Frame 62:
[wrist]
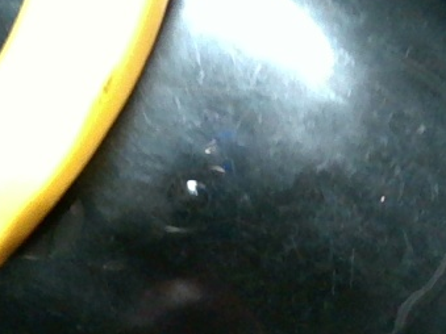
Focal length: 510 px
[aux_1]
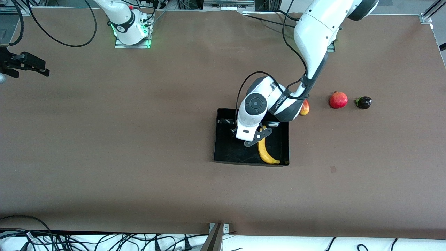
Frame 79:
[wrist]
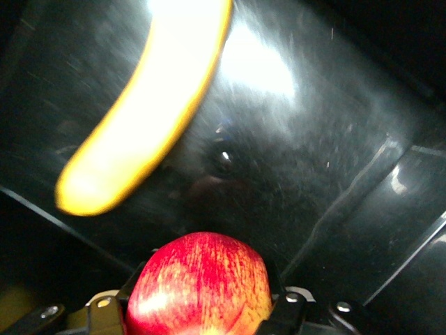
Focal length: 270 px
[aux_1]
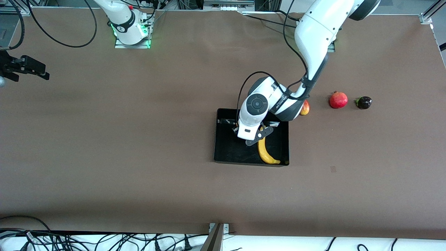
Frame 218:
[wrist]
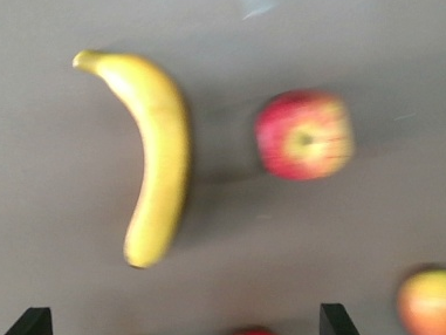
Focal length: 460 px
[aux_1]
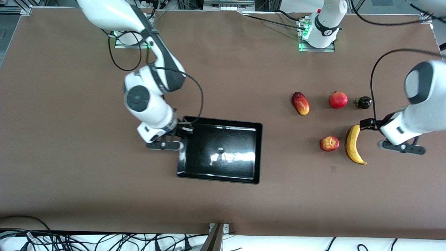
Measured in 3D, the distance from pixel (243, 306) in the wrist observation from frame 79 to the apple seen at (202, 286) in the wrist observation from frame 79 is 1.8 cm.
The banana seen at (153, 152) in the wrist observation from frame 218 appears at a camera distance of 36.3 cm.
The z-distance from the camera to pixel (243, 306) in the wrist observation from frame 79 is 10.5 cm.
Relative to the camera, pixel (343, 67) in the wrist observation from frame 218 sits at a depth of 37.0 cm.
